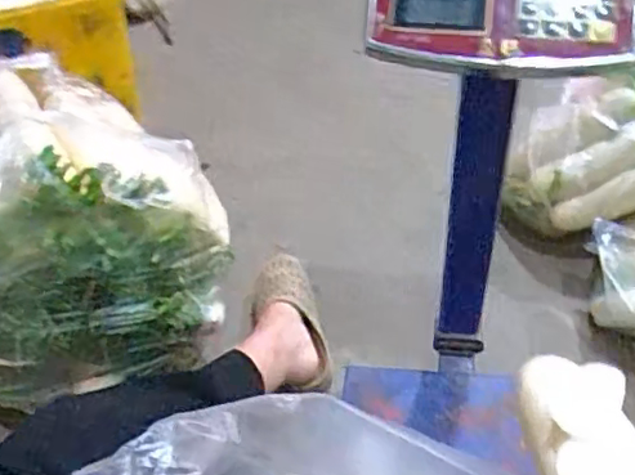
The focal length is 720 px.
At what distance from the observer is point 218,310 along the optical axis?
0.928 m

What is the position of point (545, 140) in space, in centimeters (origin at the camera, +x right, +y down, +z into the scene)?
(38.8, -16.4, 120.9)

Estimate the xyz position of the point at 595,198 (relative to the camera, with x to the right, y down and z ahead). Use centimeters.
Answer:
(43.9, -6.1, 111.1)

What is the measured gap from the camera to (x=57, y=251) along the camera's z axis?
79.3cm

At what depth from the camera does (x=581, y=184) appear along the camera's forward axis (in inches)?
44.02

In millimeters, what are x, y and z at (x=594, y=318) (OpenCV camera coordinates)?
(425, 124, 1069)

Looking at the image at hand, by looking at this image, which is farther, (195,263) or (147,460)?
(195,263)

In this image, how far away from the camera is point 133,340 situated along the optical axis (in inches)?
34.78

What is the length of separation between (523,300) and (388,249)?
0.917 feet

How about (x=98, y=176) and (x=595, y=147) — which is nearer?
(x=98, y=176)

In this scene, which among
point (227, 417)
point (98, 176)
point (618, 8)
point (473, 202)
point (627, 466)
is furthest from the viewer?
point (473, 202)

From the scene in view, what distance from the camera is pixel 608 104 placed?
3.569 ft

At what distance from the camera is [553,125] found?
1.185m

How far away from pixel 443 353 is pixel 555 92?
0.503 metres

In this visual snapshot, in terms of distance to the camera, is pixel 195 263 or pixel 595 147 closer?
pixel 195 263

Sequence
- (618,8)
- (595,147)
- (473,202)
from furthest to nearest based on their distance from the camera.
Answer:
(595,147) > (473,202) > (618,8)

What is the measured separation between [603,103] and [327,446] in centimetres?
74.4

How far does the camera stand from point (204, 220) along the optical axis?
88.9 cm

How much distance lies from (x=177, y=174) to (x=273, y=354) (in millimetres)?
267

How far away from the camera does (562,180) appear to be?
1.131 meters

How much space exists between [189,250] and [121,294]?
0.304ft

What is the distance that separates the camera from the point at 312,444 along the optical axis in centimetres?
62.4

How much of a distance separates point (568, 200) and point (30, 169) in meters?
0.790
